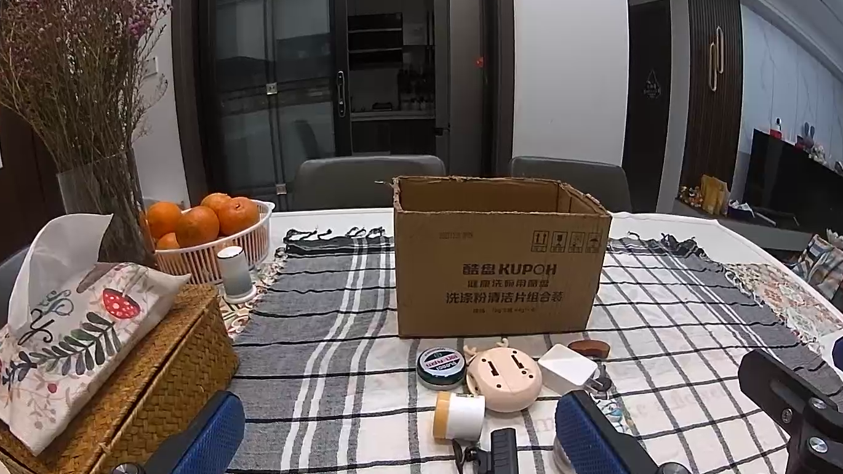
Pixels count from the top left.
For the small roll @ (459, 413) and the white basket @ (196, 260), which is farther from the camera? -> the white basket
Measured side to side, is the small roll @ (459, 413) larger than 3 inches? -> no
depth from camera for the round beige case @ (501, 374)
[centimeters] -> 32.6 centimeters
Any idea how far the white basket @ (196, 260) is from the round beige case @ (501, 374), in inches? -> 18.2 inches
